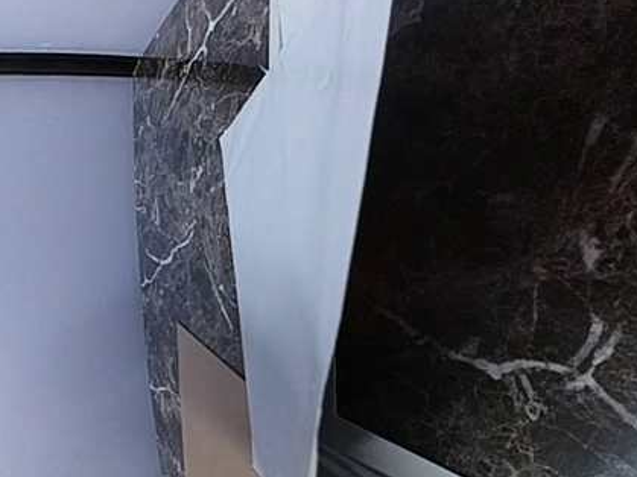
the point at (230,222) camera distance:
45.6 centimetres
the point at (555,32) camera distance:
18.0 centimetres
the point at (447,114) camera distance:
23.4 centimetres
the point at (294,55) camera distance:
31.0 centimetres
the point at (167,154) camera distance:
61.8 centimetres
the point at (409,280) camera distance:
26.1 centimetres
the point at (415,379) distance to camera:
25.8 centimetres
